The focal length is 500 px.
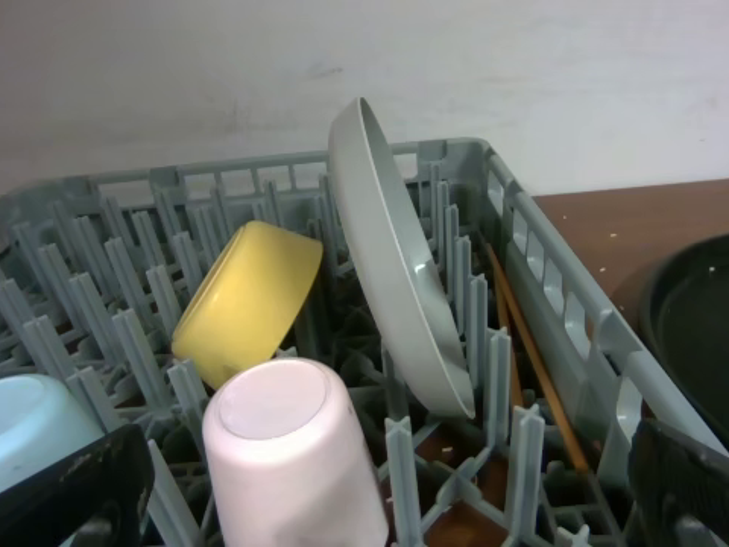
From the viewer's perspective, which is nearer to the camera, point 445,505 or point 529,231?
point 445,505

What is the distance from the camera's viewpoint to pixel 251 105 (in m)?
0.574

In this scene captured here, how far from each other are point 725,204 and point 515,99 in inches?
10.61

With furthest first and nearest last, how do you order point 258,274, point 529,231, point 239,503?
point 529,231 → point 258,274 → point 239,503

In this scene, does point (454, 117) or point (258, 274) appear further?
point (454, 117)

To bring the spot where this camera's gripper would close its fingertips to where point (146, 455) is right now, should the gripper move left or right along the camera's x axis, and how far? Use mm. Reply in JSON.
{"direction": "left", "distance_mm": 47}

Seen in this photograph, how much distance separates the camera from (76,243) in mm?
499

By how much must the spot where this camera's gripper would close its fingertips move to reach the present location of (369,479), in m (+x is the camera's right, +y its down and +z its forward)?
(-0.003, 0.052, 0.111)

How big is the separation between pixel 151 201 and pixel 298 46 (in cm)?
23.6

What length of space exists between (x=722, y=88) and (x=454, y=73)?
0.320 meters

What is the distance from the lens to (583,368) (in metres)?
0.265

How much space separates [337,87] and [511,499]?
47.3cm

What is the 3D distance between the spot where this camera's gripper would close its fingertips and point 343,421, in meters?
0.106

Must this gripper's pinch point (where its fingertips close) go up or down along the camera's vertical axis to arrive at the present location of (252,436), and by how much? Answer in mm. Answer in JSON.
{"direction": "down", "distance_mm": 27}

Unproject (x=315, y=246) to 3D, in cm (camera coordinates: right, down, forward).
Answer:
(-3.3, -1.8, 33.6)

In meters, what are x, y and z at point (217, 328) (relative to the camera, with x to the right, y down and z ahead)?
(-0.084, 0.032, 0.290)

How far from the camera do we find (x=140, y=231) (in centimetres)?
49.9

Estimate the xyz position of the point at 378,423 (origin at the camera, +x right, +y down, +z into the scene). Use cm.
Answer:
(1.0, 9.6, 31.5)

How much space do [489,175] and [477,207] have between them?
0.063 meters

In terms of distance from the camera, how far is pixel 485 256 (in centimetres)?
47.1

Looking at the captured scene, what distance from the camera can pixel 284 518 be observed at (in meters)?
0.186

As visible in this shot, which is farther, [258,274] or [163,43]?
[163,43]

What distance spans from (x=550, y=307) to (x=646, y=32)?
1.340 feet

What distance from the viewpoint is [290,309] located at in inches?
11.73

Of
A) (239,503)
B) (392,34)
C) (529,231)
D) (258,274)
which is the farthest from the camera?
(392,34)

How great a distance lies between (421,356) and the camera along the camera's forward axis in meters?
0.223

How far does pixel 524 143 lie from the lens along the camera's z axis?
1.940 ft
